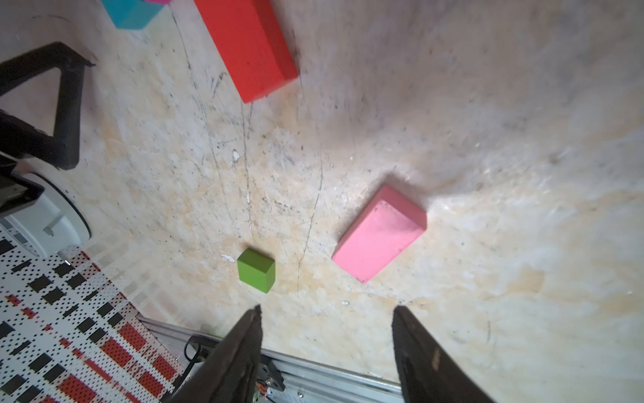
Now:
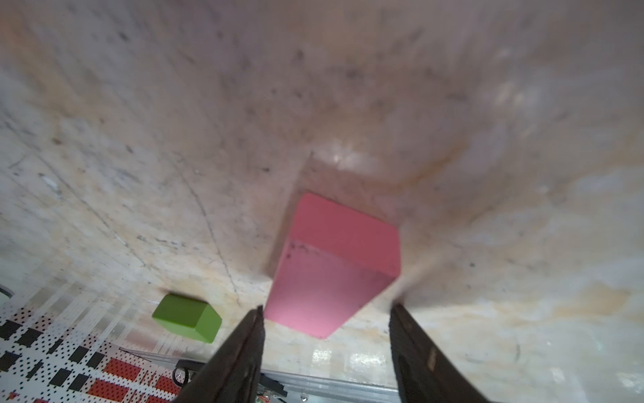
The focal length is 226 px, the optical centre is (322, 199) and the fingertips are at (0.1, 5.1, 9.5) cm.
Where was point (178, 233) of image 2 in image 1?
[293, 199]
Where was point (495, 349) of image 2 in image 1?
[474, 325]
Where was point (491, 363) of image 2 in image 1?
[471, 344]
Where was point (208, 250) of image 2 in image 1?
[306, 214]
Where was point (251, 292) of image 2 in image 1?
[315, 253]
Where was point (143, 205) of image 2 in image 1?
[285, 178]
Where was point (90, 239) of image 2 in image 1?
[224, 195]
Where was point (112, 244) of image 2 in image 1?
[238, 201]
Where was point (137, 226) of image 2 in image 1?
[269, 190]
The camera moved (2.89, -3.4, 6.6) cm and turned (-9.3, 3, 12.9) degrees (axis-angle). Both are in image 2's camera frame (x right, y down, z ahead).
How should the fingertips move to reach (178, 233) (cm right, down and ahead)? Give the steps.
Same point in image 1: (293, 199)
Lens distortion: small
With the camera's turn undone = (293, 199) rotated by (9.3, -3, -12.9) degrees = (277, 170)
Parallax in x = 277 - 178 = 99 px
Pixels from centre = 277 - 322 = -45 px
Depth = (focal length * move right - pixels from centre * move ahead) / parallax = (226 * 2.89 - (-45) * 6.6) / 99 = (653.14 - (-297)) / 99 = 950.14 / 99 = 9.6 cm
Right of the camera = (x - centre x) * depth / focal length = (178 - 322) * 9.6 / 226 = -6.1 cm
Down from the camera = (y - centre y) * depth / focal length = (233 - 199) * 9.6 / 226 = 1.4 cm
From the fingertips = (right, down, depth) - fingertips = (-6.1, 1.4, 9.6) - (0.1, 5.1, 9.5) = (-6.2, -3.7, 0.1) cm
Would closing now pinch that exact spot? no
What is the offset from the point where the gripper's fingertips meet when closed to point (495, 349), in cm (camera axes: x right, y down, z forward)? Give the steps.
Same point in image 1: (474, 325)
Lens distortion: small
With the camera's turn undone = (474, 325) rotated by (9.3, -3, -12.9) degrees = (467, 246)
Parallax in y = 246 - 349 = -103 px
Pixels from centre = 246 - 199 = 47 px
Depth = (focal length * move down - pixels from centre * move ahead) / parallax = (226 * (-3.4) - 47 * 6.6) / (-103) = (-768.4 - 310.2) / (-103) = -1078.6 / (-103) = 10.5 cm
Right of the camera: about 8.1 cm
Down from the camera: about 6.5 cm
From the fingertips = (right, down, depth) - fingertips = (8.1, 6.5, 10.5) - (0.1, 5.1, 9.5) = (8.0, 1.4, 1.0) cm
Would closing now pinch that exact spot? no
